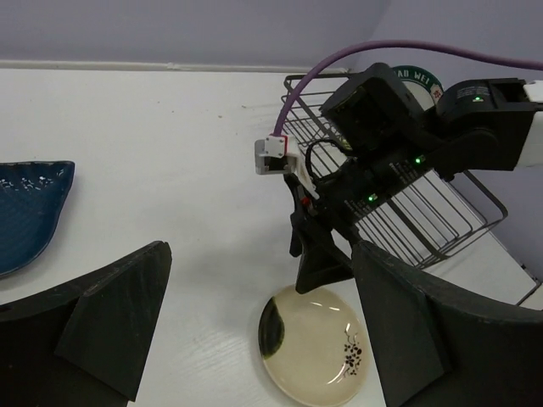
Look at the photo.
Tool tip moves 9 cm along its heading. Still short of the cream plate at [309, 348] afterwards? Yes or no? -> no
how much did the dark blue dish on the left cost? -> i can't tell what it cost from a photo.
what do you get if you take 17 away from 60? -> 60 minus 17 is 43.
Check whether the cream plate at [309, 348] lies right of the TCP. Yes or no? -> yes
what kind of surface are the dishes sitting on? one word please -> table
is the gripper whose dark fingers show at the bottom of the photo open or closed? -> it's open, with its two fingers spread well apart.
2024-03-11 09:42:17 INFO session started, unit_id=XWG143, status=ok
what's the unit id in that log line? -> the unit id is XWG143.
